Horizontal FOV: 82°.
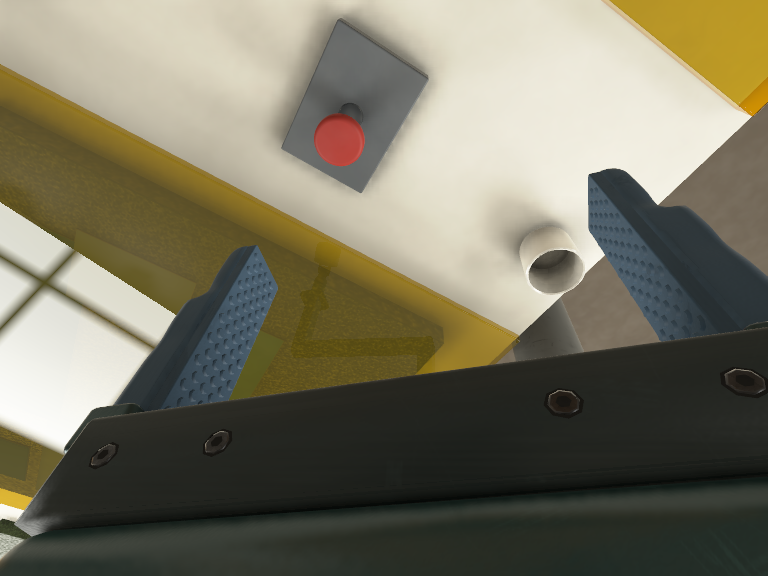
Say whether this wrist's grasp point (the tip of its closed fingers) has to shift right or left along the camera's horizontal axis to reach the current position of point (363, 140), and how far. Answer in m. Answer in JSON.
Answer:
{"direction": "left", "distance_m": 0.029}

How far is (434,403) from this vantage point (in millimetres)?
62

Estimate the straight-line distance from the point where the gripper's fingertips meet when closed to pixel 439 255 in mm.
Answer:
416

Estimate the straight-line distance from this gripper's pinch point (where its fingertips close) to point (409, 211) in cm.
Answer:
38.6

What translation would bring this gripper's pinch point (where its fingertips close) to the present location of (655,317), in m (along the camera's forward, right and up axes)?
(-0.051, 0.051, -0.024)

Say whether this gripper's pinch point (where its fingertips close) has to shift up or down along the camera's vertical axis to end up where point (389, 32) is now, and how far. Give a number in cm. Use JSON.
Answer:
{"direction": "up", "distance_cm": 22.7}

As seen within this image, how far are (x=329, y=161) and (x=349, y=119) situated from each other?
4.1cm

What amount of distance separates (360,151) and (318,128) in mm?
40

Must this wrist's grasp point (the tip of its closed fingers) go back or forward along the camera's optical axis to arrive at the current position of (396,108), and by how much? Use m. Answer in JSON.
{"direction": "forward", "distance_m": 0.293}

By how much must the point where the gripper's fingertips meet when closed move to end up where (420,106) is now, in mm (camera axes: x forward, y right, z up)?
(307, 27, 171)

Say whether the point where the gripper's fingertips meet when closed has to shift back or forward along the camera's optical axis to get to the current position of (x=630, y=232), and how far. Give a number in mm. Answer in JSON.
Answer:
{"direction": "back", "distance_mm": 44}

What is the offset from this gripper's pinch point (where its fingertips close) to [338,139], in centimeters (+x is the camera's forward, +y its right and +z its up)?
(22.9, -5.0, 11.0)

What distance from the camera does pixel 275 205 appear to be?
53.6cm

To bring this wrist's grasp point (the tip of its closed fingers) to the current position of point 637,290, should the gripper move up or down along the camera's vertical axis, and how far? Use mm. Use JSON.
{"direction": "down", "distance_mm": 18}

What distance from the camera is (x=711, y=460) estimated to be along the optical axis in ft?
0.15

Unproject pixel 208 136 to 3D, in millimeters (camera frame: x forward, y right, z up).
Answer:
(491, -196, 169)

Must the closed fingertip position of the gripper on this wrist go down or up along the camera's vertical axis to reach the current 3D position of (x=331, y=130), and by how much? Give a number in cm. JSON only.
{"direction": "up", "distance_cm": 11.7}

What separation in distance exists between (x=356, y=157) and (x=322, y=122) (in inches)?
1.60

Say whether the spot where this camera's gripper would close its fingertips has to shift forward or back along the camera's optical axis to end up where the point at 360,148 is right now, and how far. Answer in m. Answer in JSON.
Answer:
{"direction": "forward", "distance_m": 0.232}

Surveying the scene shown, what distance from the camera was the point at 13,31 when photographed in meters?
0.44
